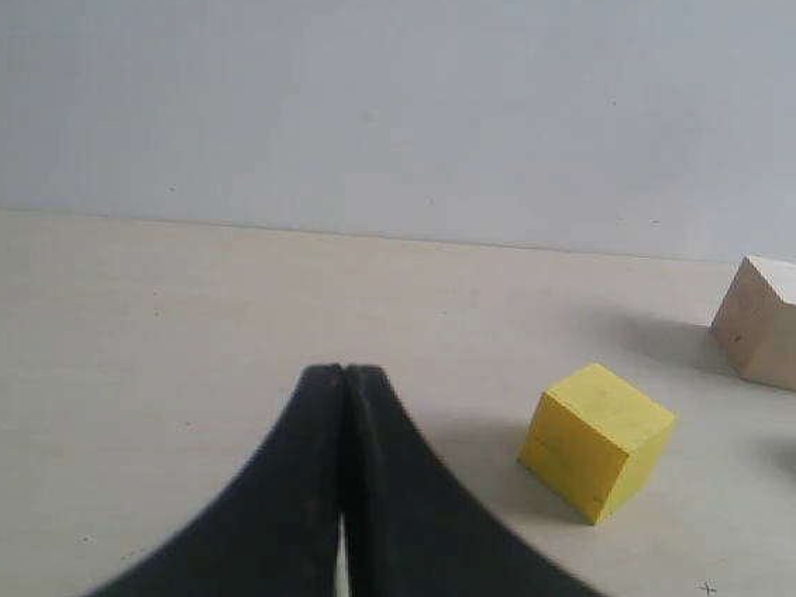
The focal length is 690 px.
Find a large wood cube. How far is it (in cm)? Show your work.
Position in the image: (761, 320)
Edges: (753, 256), (753, 382)
Apparent size = 382 - 256 = 126 px
Physical size ~ 10.5 cm
Depth = focal length * physical size / apparent size = 690 * 10.5 / 126 = 57.5 cm
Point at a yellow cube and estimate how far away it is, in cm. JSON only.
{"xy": [596, 441], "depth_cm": 40.6}
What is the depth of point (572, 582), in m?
0.062
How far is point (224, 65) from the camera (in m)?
0.596
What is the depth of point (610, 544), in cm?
40.9
